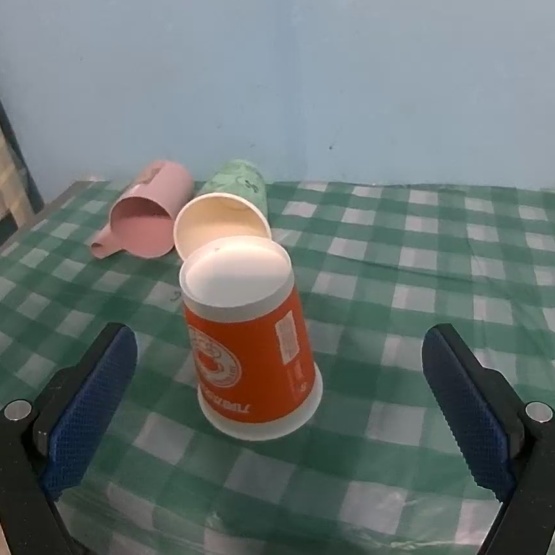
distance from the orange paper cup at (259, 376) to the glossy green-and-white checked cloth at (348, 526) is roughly 10.3 cm
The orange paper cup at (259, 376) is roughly 6.3 cm across.
